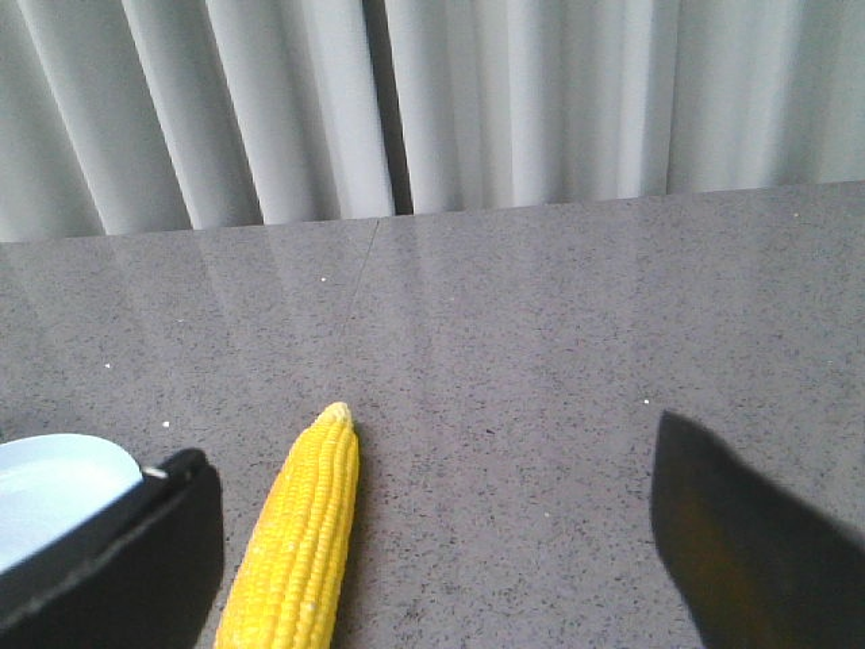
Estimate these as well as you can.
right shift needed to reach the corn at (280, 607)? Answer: no
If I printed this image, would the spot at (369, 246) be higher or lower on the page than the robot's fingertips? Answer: higher
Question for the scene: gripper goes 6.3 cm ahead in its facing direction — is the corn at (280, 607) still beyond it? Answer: yes
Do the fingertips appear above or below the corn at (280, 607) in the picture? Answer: above
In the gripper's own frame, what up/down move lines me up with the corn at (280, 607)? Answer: down by 15.5 cm
